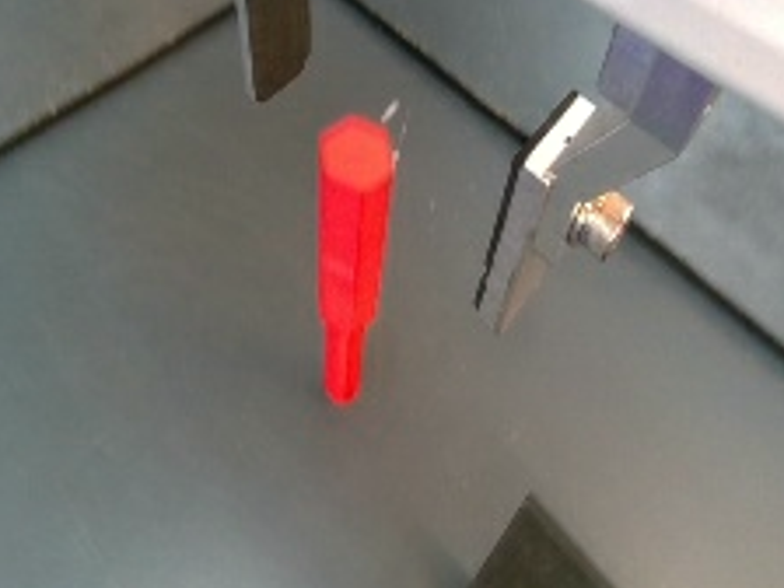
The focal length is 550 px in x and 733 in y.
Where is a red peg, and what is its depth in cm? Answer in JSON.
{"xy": [355, 152], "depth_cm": 15.6}
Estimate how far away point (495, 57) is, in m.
0.314
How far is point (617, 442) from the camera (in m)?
0.229
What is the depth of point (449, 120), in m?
0.319
